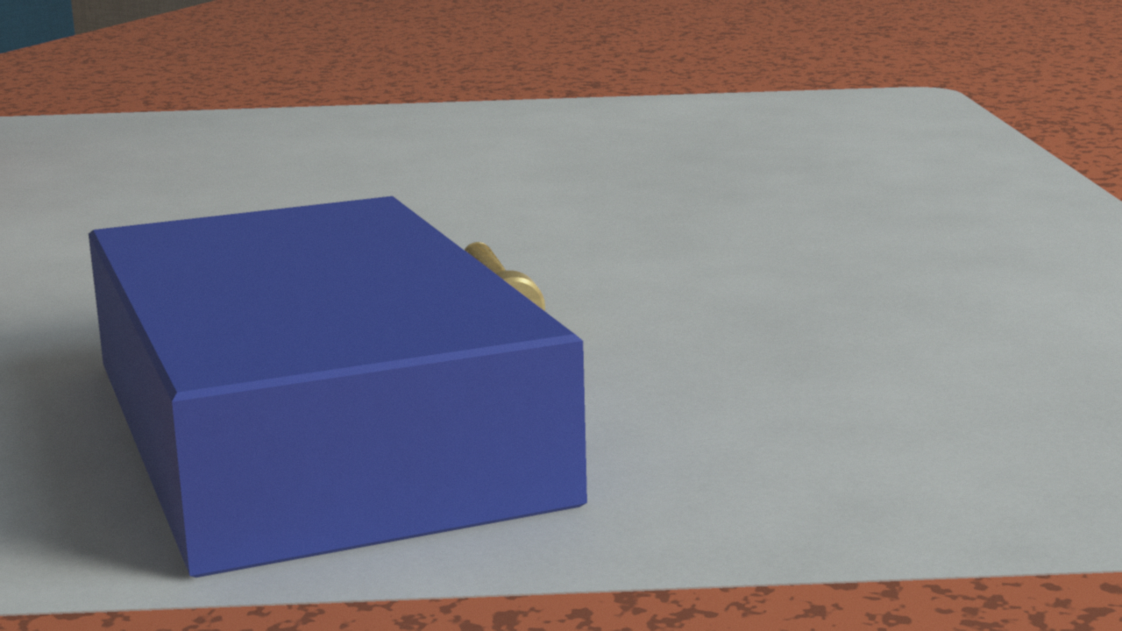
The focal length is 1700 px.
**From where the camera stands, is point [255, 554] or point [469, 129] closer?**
point [255, 554]

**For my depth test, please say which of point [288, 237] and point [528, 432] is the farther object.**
point [288, 237]

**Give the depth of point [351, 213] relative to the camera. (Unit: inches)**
11.2

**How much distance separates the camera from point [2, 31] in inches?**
44.4

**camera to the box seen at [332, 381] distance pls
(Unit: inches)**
8.2

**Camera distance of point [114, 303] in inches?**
9.9

